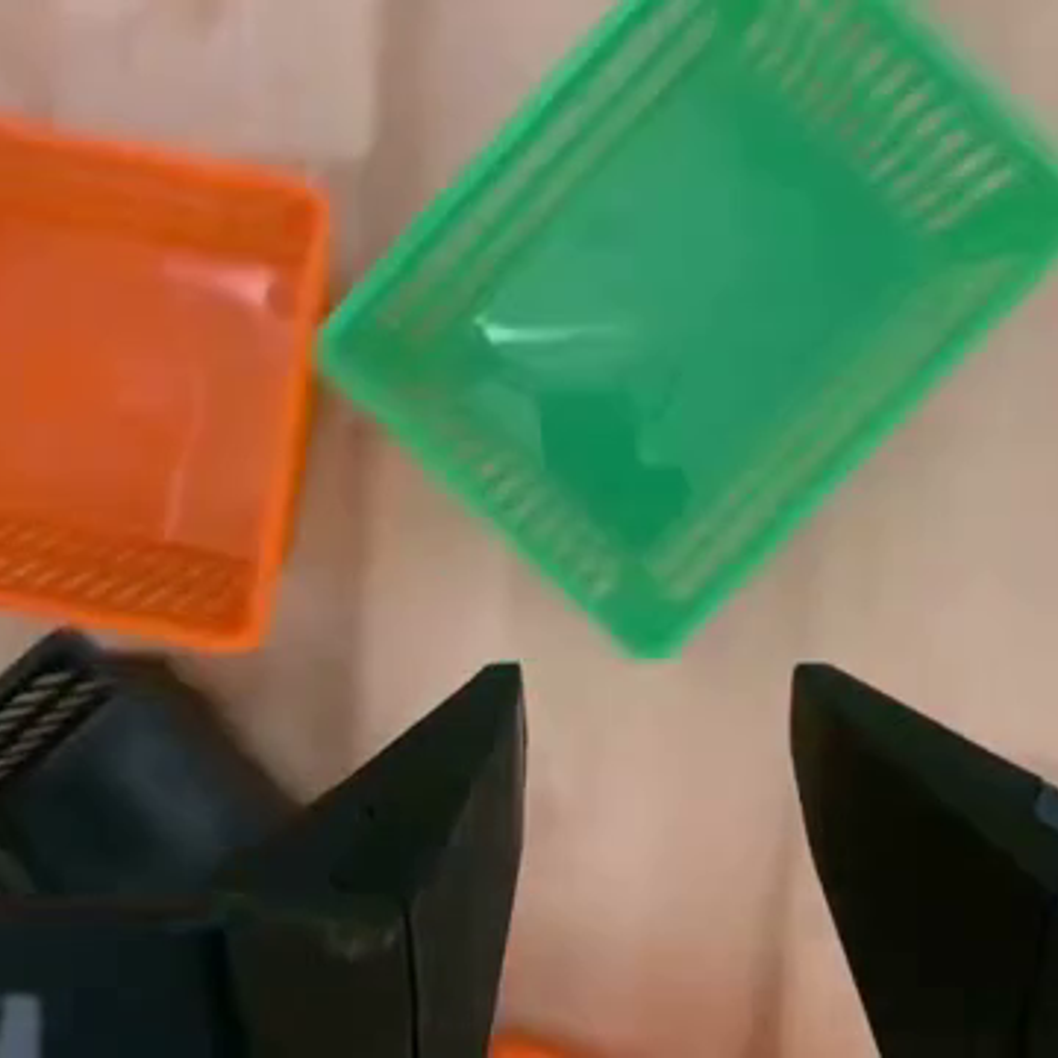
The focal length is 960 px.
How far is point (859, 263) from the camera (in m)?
0.269
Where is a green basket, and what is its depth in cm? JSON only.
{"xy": [692, 324], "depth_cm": 27.3}
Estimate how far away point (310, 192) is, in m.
0.220
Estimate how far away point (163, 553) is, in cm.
27.2
